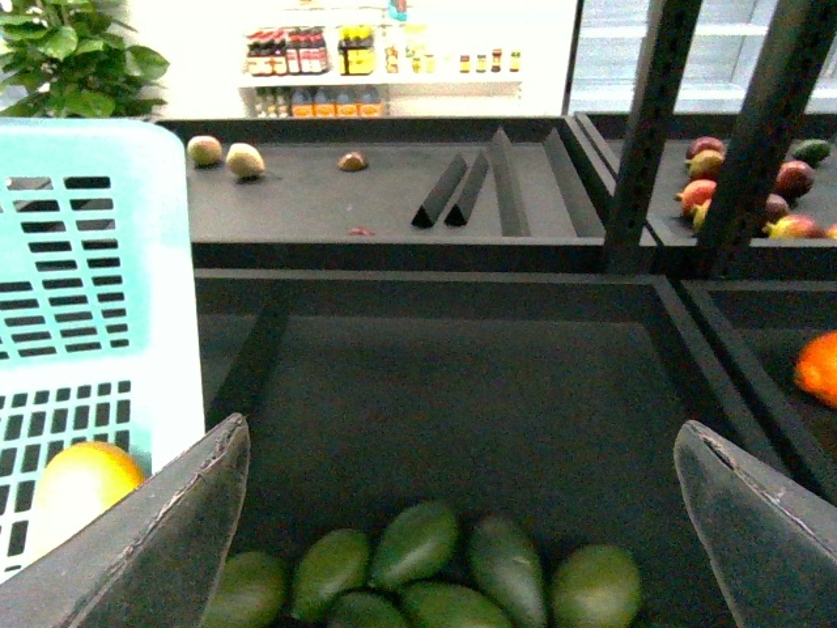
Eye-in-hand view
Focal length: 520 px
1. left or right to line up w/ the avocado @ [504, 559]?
right
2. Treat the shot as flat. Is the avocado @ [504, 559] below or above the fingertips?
below
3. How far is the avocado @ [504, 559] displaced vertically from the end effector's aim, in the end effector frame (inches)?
12.4 inches down
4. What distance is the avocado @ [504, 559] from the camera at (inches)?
16.8 inches
